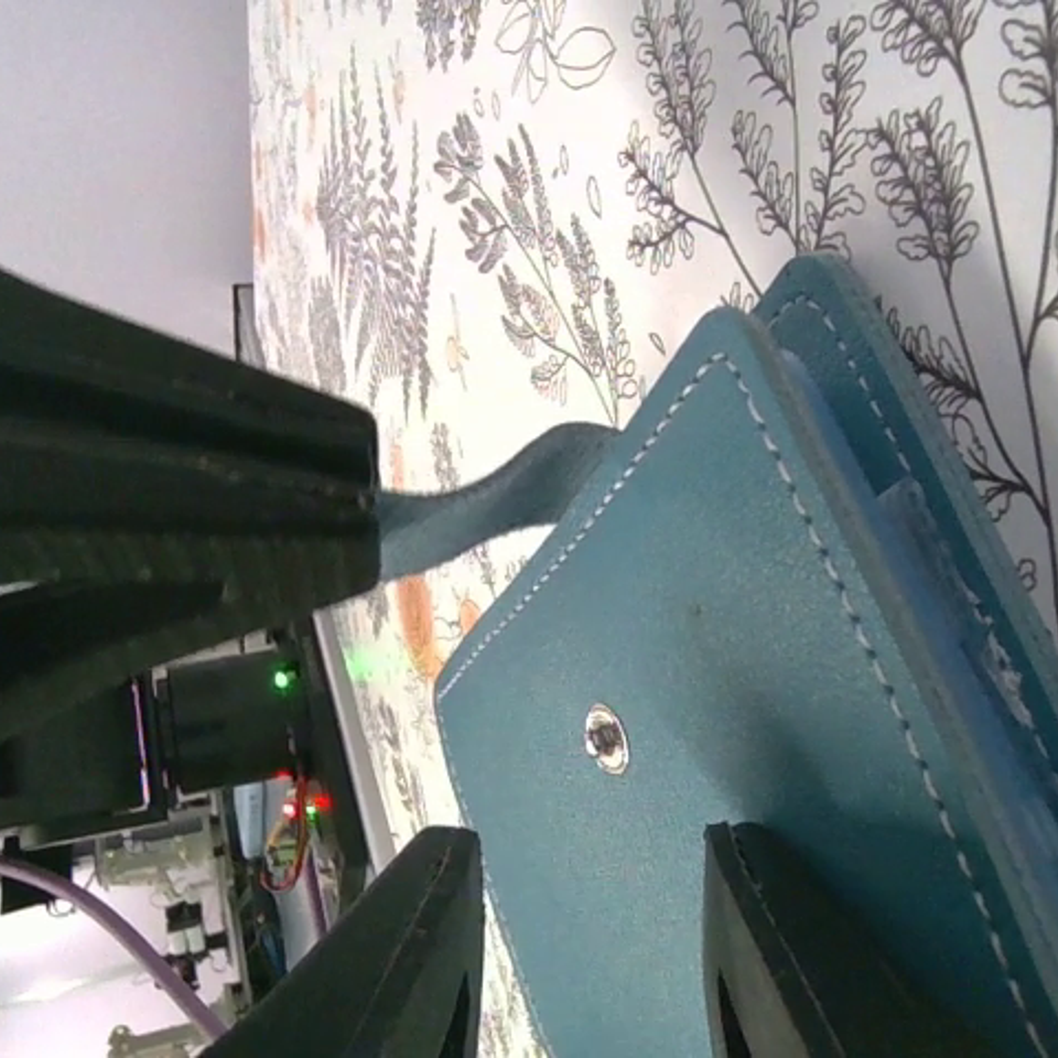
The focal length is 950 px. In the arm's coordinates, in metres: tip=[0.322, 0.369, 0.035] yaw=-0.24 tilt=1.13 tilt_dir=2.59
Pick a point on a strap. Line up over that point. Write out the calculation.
Strap: at (444, 523)
Where the gripper would land: (693, 852)
Gap right in the image ≈ -0.024 m
Gap up in the image ≈ 0.033 m
Image right, in the arm's axes = (cos(yaw), sin(yaw)) = (cos(-0.24), sin(-0.24)) = (0.971, -0.238)
Image up, in the arm's axes = (-sin(yaw), cos(yaw)) = (0.238, 0.971)
Move = gap right * image right + gap up * image up = -0.024 * (0.971, -0.238) + 0.033 * (0.238, 0.971) = (-0.015, 0.038) m
Goal = tip + move = (0.322, 0.369) + (-0.015, 0.038) = (0.307, 0.407) m
Length of the move = sqrt((-0.015)^2 + 0.038^2) = 0.041 m
Lined up to begin with (within 0.02 m)? 0.041 >= 0.02, so no
